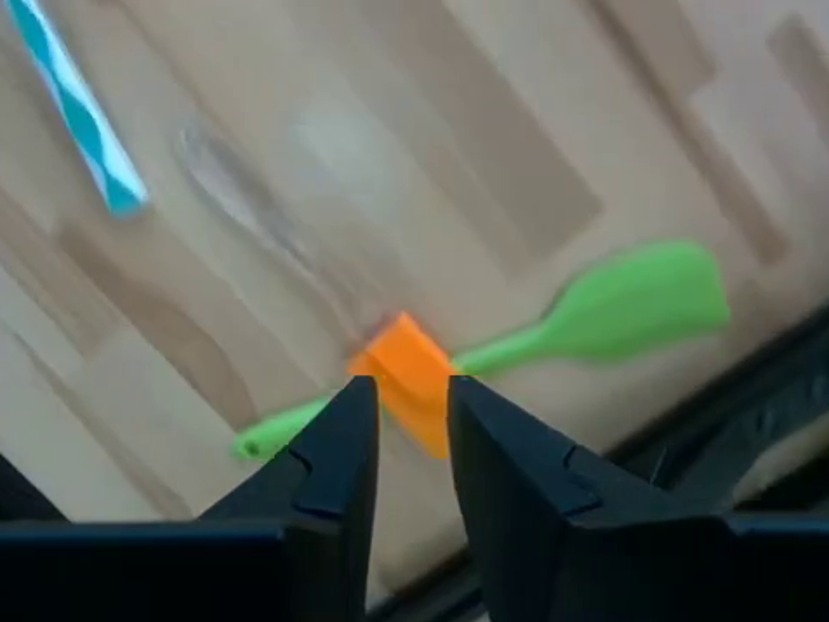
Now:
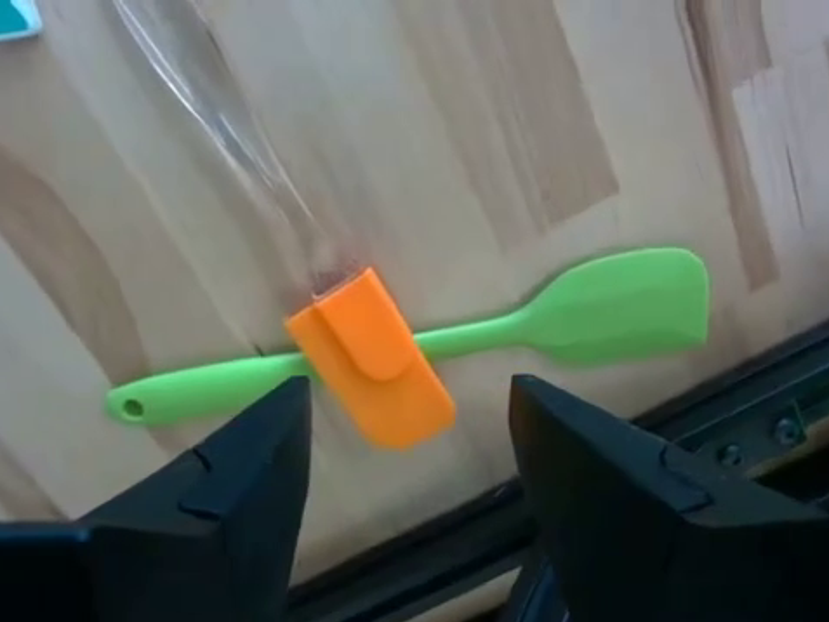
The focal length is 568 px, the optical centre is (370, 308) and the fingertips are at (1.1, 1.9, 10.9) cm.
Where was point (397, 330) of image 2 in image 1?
[434, 358]
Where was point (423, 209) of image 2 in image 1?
[438, 259]
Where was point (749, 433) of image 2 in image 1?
[789, 396]
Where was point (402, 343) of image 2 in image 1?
[440, 367]
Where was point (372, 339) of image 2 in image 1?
[415, 369]
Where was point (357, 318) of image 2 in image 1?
[400, 354]
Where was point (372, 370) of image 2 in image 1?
[420, 394]
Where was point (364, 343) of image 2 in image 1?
[409, 373]
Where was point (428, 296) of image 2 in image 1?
[460, 326]
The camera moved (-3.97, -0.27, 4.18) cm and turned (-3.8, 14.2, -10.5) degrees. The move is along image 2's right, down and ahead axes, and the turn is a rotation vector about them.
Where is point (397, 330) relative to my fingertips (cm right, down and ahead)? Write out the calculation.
Match in image 1: (434, 358)
Lens distortion: small
Corrected for the turn = (434, 358) rotated by (3.8, -14.2, 10.5) degrees = (286, 318)
Disparity in x = 286 - 397 = -111 px
Pixels from centre = 286 - 370 = -84 px
Depth = (focal length × move right - pixels from centre × move ahead) / disparity = (568 × (-3.97) - (-84) × 4.18) / (-111) = (-2254.96 - (-351.12)) / (-111) = -1903.84 / (-111) = 17.2 cm
Right of the camera = (x - centre x) × depth / focal length = (397 - 370) × 17.2 / 568 = 0.8 cm
Down from the camera = (y - centre y) × depth / focal length = (330 - 308) × 17.2 / 568 = 0.7 cm
From the fingertips = (right, down, depth) - fingertips = (0.8, 0.7, 17.2) - (1.1, 1.9, 10.9) = (-0.3, -1.2, 6.3) cm
Is that point where the fingertips would close? no
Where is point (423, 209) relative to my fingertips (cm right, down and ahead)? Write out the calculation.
Match in image 1: (438, 259)
Lens distortion: small
Corrected for the turn = (438, 259) rotated by (3.8, -14.2, 10.5) degrees = (309, 221)
Disparity in x = 309 - 423 = -114 px
Pixels from centre = 309 - 370 = -61 px
Depth = (focal length × move right - pixels from centre × move ahead) / disparity = (568 × (-3.97) - (-61) × 4.18) / (-114) = (-2254.96 - (-254.98)) / (-114) = -1999.98 / (-114) = 17.5 cm
Right of the camera = (x - centre x) × depth / focal length = (423 - 370) × 17.5 / 568 = 1.6 cm
Down from the camera = (y - centre y) × depth / focal length = (209 - 308) × 17.5 / 568 = -3.1 cm
From the fingertips = (right, down, depth) - fingertips = (1.6, -3.1, 17.5) - (1.1, 1.9, 10.9) = (0.5, -5.0, 6.6) cm
Is that point where the fingertips would close? no
